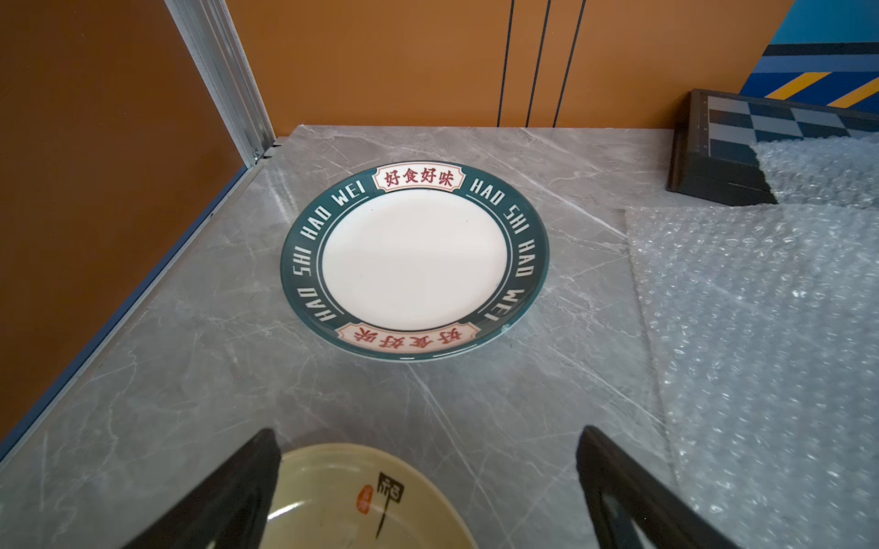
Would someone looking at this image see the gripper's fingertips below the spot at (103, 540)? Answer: No
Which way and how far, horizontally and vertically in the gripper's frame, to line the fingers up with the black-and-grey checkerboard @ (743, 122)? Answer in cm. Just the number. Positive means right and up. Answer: [31.0, 7.3]
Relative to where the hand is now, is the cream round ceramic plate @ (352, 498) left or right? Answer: left
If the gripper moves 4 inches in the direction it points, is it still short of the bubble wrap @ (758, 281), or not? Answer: Yes
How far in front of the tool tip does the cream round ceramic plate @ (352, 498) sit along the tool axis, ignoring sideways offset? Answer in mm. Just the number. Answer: 21
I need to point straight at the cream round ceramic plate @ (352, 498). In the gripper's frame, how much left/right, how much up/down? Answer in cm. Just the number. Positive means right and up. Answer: [-3.6, -6.7]
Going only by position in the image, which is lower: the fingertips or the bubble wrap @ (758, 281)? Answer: The fingertips
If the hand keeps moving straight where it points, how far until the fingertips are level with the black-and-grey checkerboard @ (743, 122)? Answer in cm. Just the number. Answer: 26.9
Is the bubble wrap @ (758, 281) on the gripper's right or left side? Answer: right
